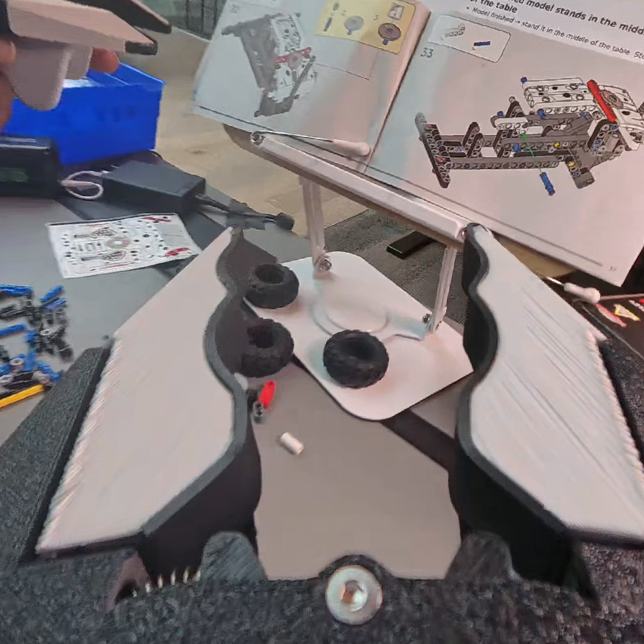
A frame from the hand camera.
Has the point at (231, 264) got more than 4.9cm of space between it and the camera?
Yes.
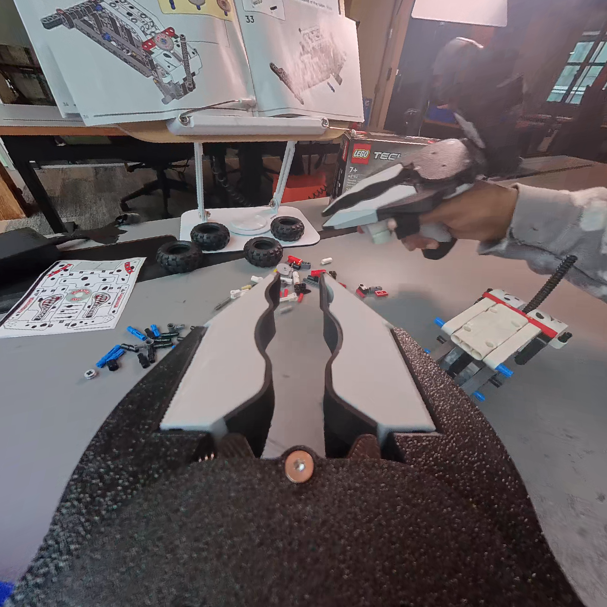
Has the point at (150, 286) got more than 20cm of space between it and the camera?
Yes.
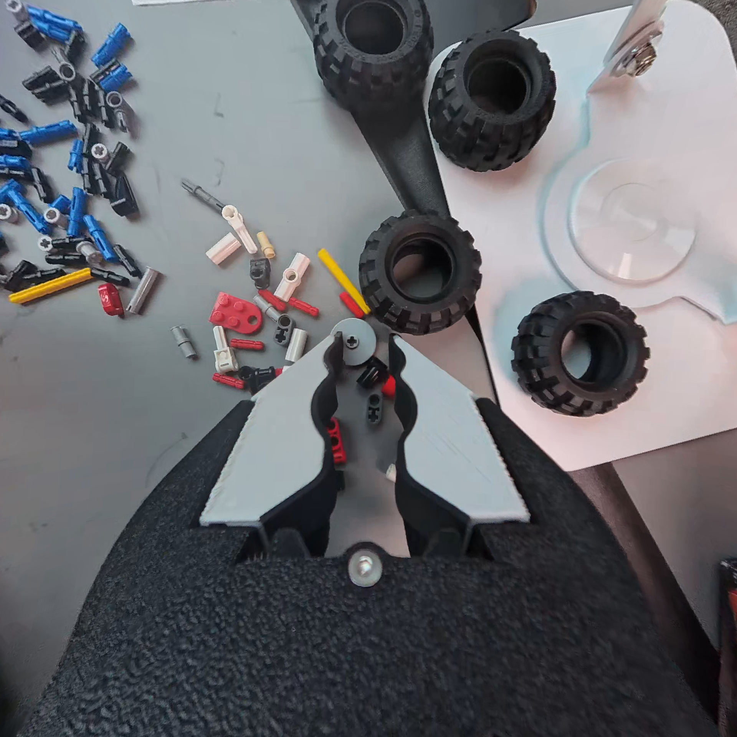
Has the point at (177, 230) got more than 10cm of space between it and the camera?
Yes.
